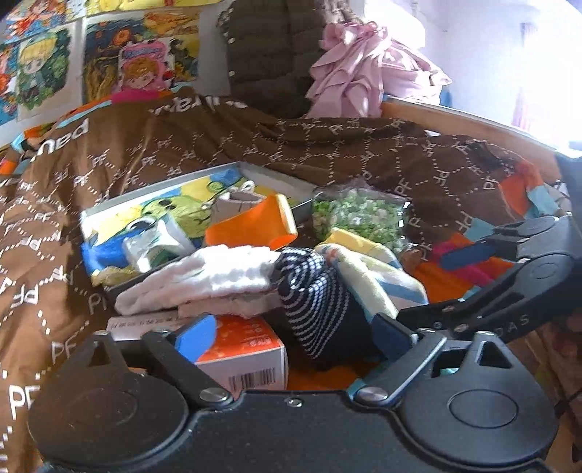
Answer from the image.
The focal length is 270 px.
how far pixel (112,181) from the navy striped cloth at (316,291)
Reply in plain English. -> 20.5 inches or so.
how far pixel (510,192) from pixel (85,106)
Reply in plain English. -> 42.3 inches or so.
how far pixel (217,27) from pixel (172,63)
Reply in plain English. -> 11.1 inches or so.
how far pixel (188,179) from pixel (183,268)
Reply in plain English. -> 15.2 inches or so.
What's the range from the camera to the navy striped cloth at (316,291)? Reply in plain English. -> About 7.0 inches from the camera.
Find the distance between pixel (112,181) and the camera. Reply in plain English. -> Around 18.3 inches.
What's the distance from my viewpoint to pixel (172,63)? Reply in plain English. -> Pixel (172,63) sits about 34.8 inches away.
